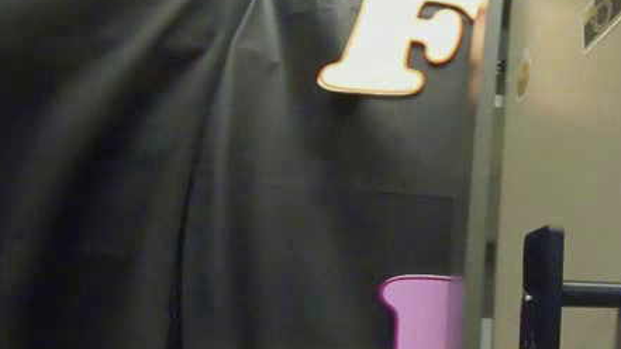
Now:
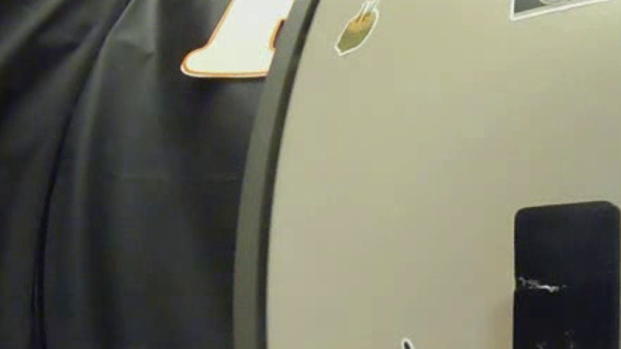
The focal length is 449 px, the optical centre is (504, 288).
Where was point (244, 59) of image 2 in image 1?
[379, 77]
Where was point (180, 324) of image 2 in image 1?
[324, 321]
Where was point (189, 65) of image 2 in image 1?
[326, 79]
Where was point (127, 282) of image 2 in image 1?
[269, 281]
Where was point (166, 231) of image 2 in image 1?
[311, 236]
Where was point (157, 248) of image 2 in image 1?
[301, 251]
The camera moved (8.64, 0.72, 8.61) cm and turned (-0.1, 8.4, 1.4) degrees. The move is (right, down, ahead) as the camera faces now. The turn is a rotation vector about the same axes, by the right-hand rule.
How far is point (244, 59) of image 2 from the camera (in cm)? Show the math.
In image 1: (379, 77)
Lens distortion: too large to triangulate
Depth ≈ 50.5 cm
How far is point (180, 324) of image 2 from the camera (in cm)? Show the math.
In image 1: (324, 321)
Lens distortion: too large to triangulate
Depth ≈ 49.9 cm
